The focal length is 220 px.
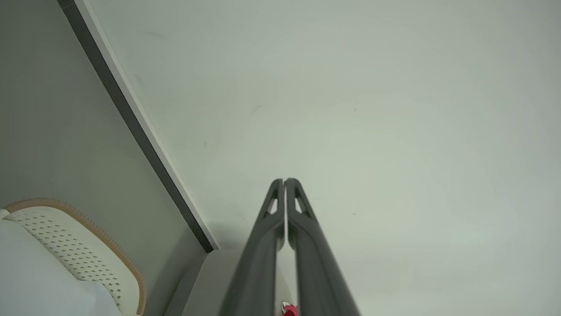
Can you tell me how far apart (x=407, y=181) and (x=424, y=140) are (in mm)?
134

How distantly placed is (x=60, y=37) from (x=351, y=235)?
0.98 meters

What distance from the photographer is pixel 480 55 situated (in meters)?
0.45

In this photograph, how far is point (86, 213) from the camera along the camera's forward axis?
0.45 m

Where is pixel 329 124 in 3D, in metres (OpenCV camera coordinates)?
(0.126, -0.085, 0.560)

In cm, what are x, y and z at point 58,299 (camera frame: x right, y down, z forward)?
(-38.3, 24.3, 33.0)

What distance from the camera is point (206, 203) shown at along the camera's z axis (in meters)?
0.74

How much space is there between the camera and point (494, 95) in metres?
0.49

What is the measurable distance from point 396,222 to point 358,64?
533 mm

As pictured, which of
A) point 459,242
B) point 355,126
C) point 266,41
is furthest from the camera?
point 459,242

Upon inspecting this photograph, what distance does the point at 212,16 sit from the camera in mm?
455

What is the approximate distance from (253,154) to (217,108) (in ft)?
0.52

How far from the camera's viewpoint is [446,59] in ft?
1.52

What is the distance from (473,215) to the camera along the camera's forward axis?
26.41 inches

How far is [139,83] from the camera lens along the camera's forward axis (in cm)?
54.0

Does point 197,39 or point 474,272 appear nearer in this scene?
point 197,39

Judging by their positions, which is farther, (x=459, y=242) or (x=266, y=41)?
(x=459, y=242)
